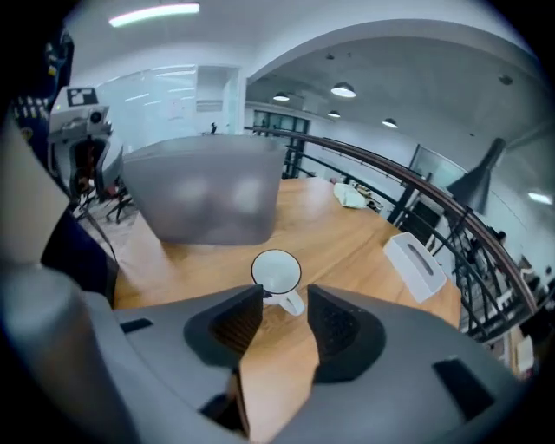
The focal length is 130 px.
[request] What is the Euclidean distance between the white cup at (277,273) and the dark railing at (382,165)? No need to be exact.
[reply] Estimated: 103 centimeters.
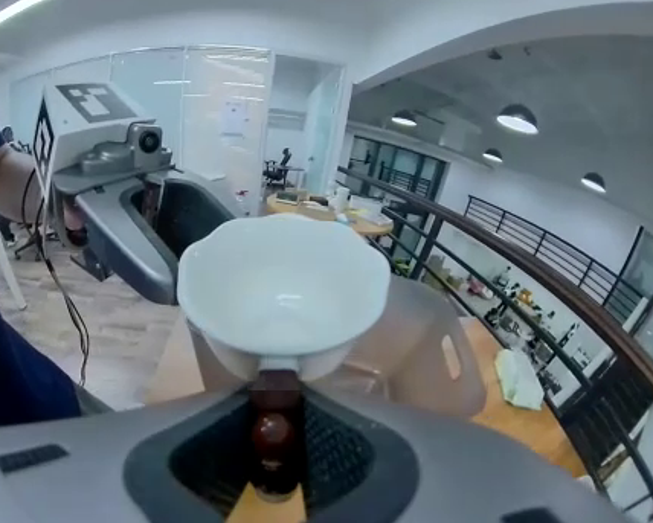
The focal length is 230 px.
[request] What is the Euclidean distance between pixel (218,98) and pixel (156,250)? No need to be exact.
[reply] Estimated: 333 centimeters.
